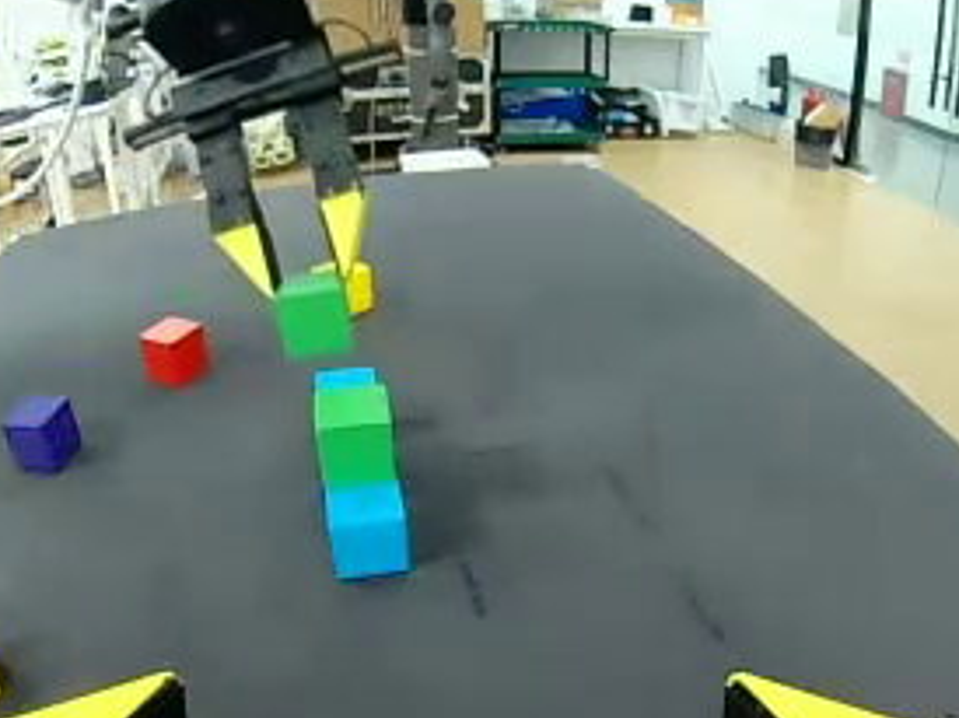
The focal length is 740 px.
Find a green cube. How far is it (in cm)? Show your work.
Pixel: (355, 425)
Edge pixels: (349, 386), (359, 484)
Apparent size = √((359 - 349)² + (484 - 386)²) = 99 px
Real size ≈ 4.0 cm
Distance from the camera = focal length · real size / apparent size = 740 · 4.0 / 99 = 29.9 cm
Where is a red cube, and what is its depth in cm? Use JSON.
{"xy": [173, 348], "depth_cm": 41.0}
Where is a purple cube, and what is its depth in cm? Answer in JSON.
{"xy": [43, 425], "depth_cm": 33.7}
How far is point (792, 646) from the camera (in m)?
0.259
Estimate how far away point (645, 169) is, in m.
3.719
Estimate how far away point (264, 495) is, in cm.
33.9
